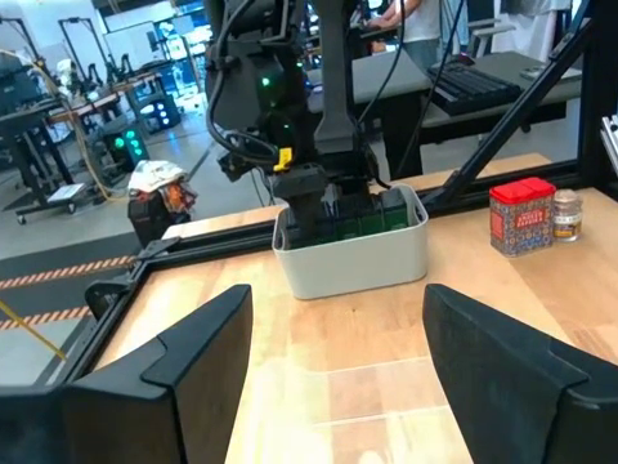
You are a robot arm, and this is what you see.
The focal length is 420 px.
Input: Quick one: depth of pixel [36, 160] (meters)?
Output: 4.016 m
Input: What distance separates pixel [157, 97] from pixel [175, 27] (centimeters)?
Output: 80.1 cm
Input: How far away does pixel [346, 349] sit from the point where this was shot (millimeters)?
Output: 455 mm
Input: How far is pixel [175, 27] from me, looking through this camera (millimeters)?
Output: 4700 mm
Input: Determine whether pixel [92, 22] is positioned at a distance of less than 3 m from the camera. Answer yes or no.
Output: no
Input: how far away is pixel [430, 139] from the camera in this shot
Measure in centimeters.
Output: 92.3 cm
